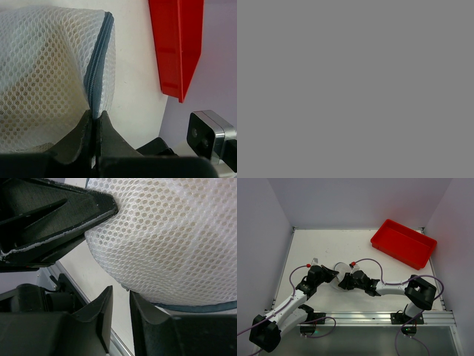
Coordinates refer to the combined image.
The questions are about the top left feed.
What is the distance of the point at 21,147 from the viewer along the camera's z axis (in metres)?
0.147

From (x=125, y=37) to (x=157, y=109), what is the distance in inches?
14.17

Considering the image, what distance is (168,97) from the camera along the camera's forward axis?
33.16 inches

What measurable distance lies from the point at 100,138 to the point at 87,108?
6.0 cm

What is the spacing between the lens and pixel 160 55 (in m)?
0.566

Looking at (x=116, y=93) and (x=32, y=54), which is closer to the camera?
(x=32, y=54)

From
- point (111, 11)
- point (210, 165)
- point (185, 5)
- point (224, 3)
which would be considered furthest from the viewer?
point (224, 3)

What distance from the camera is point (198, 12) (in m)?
0.690

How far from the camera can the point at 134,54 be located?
463 millimetres

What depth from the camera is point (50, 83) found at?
14.7cm

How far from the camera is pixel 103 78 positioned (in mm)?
138

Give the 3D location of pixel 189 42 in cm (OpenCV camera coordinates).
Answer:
(29.1, -19.1, 79.4)

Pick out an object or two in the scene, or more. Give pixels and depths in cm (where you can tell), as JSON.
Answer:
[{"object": "grey-blue rim zipper", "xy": [97, 60], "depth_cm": 13.4}, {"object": "mesh", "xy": [23, 75]}]

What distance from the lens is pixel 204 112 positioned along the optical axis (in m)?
0.202

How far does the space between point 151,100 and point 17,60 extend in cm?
52.8

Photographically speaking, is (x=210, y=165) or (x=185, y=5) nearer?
(x=210, y=165)

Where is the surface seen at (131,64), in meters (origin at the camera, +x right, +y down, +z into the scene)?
(0.031, -0.059, 0.460)

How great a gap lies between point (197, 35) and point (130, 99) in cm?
45.2
